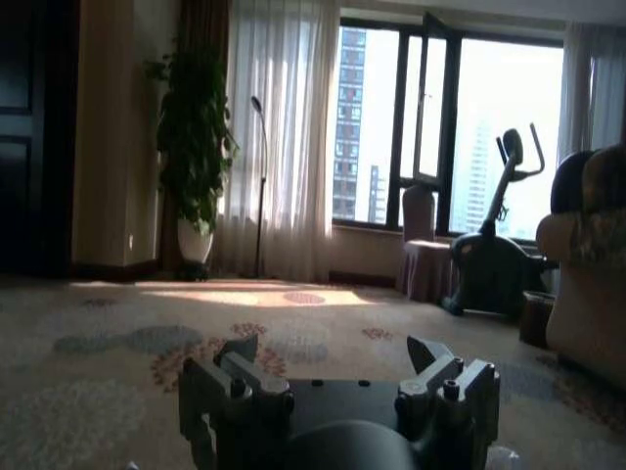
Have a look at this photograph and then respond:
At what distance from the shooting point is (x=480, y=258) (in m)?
2.740

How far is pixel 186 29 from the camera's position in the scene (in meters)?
3.319

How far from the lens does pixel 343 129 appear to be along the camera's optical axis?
364.4cm

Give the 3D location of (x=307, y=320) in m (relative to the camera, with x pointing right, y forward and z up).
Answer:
(-0.057, 2.087, -0.410)

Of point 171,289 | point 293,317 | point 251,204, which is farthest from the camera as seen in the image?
point 251,204

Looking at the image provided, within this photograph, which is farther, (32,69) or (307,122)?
(307,122)

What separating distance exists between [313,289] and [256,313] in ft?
3.254

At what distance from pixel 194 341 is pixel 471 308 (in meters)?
2.294

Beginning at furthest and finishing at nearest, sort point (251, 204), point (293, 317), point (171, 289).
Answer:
point (251, 204)
point (171, 289)
point (293, 317)

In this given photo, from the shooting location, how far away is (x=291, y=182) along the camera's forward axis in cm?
348.6

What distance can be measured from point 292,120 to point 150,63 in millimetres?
1428

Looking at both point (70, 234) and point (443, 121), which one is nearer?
point (70, 234)

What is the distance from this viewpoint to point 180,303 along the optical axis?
2.169 meters

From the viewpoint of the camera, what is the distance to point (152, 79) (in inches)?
110.43

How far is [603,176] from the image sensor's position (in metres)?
1.615

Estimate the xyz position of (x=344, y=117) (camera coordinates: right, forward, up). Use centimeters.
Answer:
(32.6, 364.3, 103.5)

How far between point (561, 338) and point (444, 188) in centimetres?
208.1

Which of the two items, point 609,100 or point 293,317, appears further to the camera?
point 609,100

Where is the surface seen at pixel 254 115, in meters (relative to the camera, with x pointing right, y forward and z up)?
(-0.675, 3.482, 1.005)

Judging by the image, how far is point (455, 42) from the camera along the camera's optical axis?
11.981ft

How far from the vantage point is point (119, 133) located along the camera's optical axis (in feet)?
8.241

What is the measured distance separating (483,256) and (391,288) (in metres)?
1.028

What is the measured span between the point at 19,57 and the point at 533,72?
16.374ft
